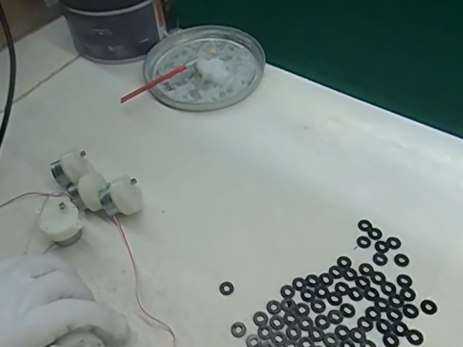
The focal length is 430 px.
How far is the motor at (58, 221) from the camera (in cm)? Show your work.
Opposite edges: (61, 201), (61, 246)
True size ≈ 3.7 cm
Size in pixels = 246 − 201 = 45 px
Depth = focal length × true size ÷ size in pixels = 430 × 3.7 ÷ 45 = 35.4 cm
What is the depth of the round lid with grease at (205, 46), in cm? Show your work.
Opposite edges: (143, 68), (264, 68)
True size ≈ 13.5 cm
Size in pixels = 264 − 143 = 121 px
Depth = focal length × true size ÷ size in pixels = 430 × 13.5 ÷ 121 = 48.0 cm
